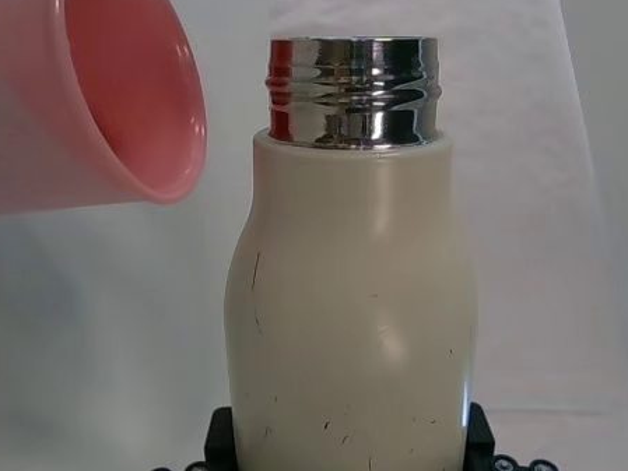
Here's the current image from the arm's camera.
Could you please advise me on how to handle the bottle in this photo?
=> Grip it firmly around its body and keep it upright, since its top is open and anything inside could spill.
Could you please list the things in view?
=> There is a cream bottle with a metal neck, a pink cup-like object, a white sheet-like surface and parts of a black gripper.
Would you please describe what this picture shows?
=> A scuffed cream-coloured bottle with a shiny, threaded metal neck stands between dark gripper fingers, with a pink cup-like object tilted at the upper left and a pale background behind.
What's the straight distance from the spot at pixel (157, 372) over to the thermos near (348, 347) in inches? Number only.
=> 7.3
